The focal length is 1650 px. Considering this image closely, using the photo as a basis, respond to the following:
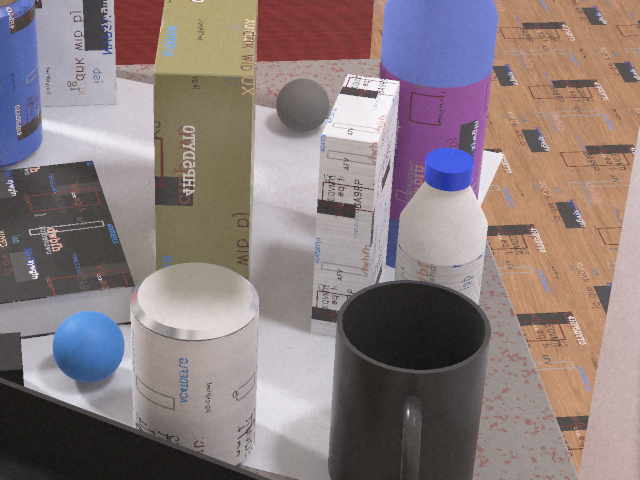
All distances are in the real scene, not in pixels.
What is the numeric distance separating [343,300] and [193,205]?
0.121 metres

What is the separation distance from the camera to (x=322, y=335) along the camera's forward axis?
1105 millimetres

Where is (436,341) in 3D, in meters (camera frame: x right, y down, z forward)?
(0.070, 0.061, 0.990)

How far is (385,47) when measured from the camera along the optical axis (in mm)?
1098

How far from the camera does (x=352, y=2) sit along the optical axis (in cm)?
171.0

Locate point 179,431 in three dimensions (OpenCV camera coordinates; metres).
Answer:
(-0.082, 0.111, 0.959)

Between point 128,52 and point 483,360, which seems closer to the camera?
point 483,360

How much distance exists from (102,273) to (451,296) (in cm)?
25.8

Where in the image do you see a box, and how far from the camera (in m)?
[205,133], 1.011 m

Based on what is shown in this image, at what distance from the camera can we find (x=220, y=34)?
103.3 centimetres

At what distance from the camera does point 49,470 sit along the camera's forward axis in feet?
3.215

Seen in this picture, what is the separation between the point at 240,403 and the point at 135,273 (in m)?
0.220

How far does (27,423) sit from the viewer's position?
38.17 inches

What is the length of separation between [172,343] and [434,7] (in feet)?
0.965

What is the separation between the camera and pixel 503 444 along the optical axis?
40.23 inches

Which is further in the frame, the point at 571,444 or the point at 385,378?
the point at 571,444

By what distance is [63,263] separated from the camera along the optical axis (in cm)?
110.6
